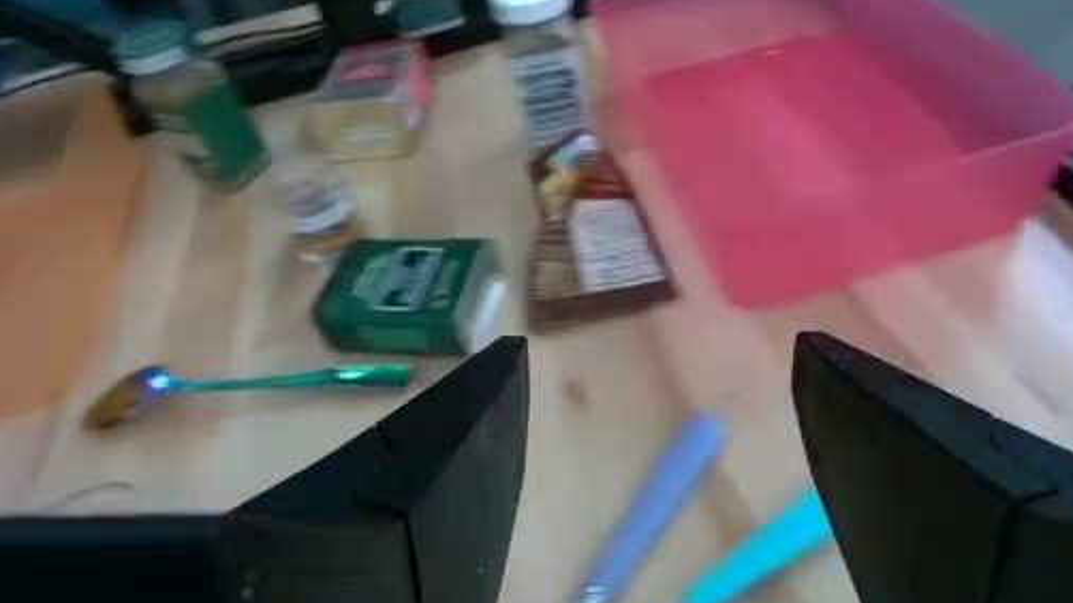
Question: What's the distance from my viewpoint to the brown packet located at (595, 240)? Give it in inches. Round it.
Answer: 16 inches

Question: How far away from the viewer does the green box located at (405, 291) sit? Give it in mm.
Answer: 353 millimetres

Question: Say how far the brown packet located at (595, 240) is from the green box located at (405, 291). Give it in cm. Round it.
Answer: 11 centimetres

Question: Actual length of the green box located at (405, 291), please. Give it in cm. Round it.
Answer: 9 centimetres

